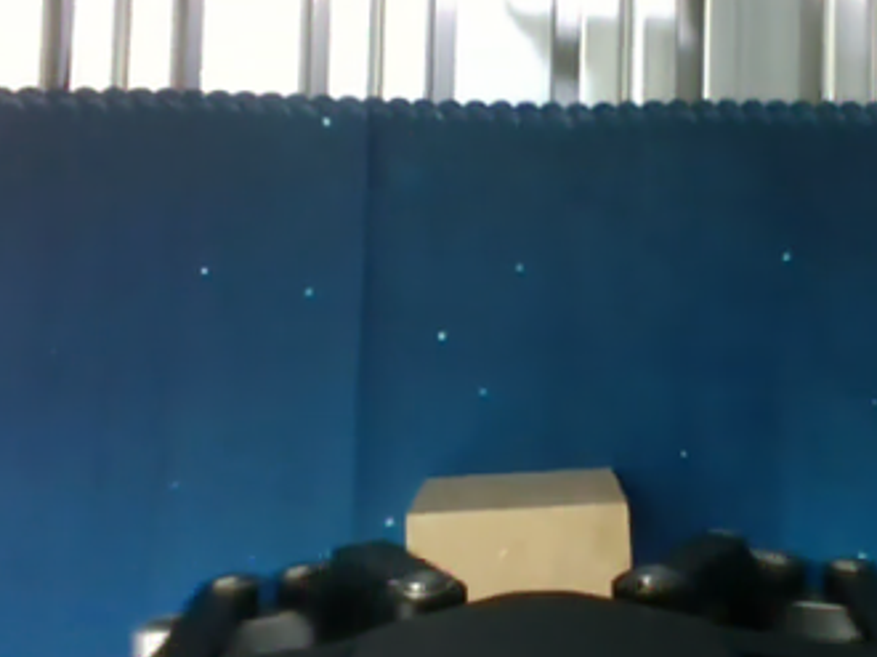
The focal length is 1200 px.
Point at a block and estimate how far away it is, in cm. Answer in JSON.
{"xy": [527, 533], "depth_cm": 31.5}
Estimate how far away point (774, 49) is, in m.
0.386
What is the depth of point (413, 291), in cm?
37.6
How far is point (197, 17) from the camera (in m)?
0.382
